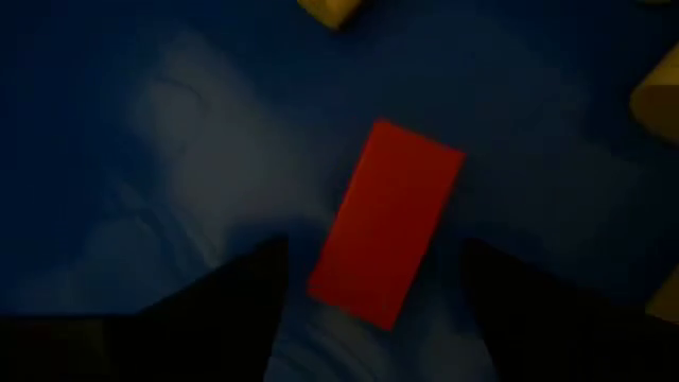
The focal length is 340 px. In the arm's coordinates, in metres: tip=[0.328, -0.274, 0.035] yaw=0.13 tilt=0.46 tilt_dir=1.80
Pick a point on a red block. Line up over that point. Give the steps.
Red block: pixel (387, 225)
Where the gripper would land: (376, 250)
Gap right in the picture ~ 0.002 m
Gap up in the picture ~ 0.008 m
Picture right, in the arm's axes = (cos(yaw), sin(yaw)) = (cos(0.13), sin(0.13)) = (0.992, 0.130)
Picture up, in the arm's axes = (-sin(yaw), cos(yaw)) = (-0.130, 0.992)
Move = gap right * picture right + gap up * picture up = 0.002 * (0.992, 0.130) + 0.008 * (-0.130, 0.992) = (0.001, 0.008) m
Goal = tip + move = (0.328, -0.274) + (0.001, 0.008) = (0.329, -0.266) m
Distance to move = sqrt(0.001**2 + 0.008**2) = 0.008 m
Already lined up (within 0.02 m)? 0.008 < 0.02, so yes
